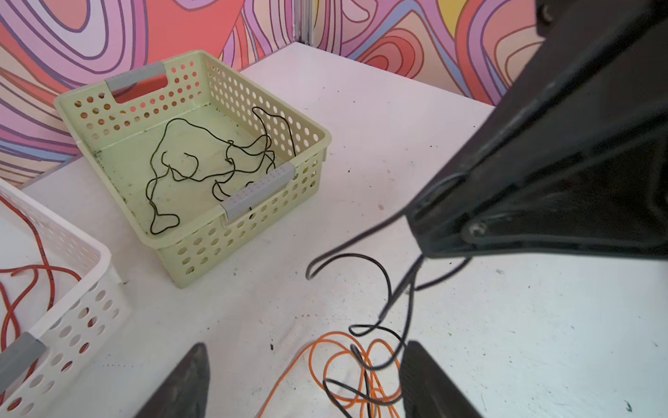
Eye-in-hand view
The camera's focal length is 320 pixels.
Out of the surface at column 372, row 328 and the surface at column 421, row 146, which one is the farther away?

surface at column 421, row 146

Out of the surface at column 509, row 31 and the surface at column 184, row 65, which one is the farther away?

surface at column 509, row 31

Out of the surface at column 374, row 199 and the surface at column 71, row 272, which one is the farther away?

surface at column 374, row 199

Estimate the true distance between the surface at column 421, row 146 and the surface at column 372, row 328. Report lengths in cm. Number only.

27.5

